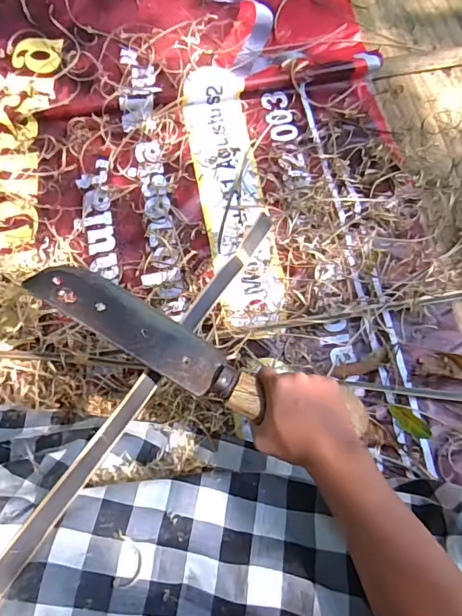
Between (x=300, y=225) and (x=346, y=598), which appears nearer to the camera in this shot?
(x=346, y=598)

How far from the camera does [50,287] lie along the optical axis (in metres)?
0.474

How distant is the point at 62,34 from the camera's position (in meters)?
0.836

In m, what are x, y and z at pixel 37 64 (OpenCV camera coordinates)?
(-0.340, -0.427, 0.813)

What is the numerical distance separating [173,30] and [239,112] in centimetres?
21.5

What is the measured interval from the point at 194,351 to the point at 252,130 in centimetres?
46.5

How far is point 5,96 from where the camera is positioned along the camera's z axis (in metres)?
0.785

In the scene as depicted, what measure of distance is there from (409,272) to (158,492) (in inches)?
18.45

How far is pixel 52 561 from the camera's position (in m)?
0.389

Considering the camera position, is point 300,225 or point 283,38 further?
point 283,38

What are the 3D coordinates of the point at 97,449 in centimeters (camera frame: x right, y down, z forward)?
(-12.5, 13.3, 43.4)

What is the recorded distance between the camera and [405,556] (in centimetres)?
35.1

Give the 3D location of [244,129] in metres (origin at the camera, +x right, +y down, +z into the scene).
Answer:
(0.022, -0.305, 0.789)

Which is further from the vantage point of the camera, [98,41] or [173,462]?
[98,41]

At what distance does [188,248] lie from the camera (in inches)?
27.41

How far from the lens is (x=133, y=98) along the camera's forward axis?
0.757m

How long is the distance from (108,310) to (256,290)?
254 mm

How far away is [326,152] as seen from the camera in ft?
2.536

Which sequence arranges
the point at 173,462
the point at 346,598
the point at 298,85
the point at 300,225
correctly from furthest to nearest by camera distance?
the point at 298,85 > the point at 300,225 > the point at 173,462 > the point at 346,598

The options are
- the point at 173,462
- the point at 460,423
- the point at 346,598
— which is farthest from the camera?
the point at 460,423

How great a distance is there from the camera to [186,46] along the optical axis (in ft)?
2.751

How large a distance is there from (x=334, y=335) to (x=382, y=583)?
36.1 cm

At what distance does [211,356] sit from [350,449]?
0.167m
